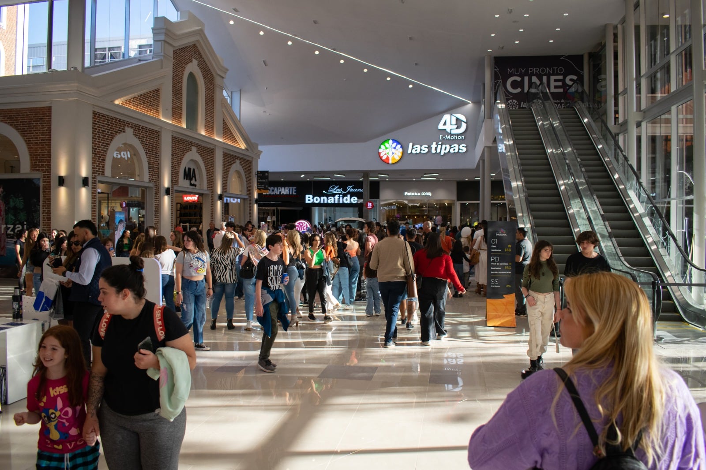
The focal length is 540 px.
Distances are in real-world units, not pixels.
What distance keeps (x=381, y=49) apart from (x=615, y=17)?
7322 mm

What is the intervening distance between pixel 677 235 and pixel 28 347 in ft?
36.6

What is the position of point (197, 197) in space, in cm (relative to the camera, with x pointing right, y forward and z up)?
(-520, 1814, 126)

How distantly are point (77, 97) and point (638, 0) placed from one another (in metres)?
14.0

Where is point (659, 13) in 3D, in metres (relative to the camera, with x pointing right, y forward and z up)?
(6.99, 12.39, 5.06)

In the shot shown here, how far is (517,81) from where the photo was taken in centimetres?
2044

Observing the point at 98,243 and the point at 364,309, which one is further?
the point at 364,309

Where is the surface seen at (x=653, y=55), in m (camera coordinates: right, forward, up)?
(7.03, 12.67, 4.19)

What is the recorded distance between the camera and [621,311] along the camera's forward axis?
135 centimetres

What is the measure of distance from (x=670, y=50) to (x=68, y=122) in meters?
13.2

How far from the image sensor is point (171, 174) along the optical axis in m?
16.3

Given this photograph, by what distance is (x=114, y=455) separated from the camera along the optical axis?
2438 mm

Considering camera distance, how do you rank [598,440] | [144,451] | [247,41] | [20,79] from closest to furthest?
[598,440] → [144,451] → [20,79] → [247,41]

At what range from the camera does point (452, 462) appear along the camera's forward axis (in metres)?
3.69

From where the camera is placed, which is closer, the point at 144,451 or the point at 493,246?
the point at 144,451

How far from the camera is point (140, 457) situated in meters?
2.47

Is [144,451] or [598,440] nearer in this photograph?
[598,440]

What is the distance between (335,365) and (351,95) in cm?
1819

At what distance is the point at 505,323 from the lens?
8.68 meters

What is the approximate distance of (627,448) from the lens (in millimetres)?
1259

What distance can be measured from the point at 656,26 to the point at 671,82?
2.11 metres

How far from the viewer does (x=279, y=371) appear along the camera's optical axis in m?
5.93

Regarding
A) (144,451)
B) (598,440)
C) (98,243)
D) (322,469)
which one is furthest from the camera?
(98,243)
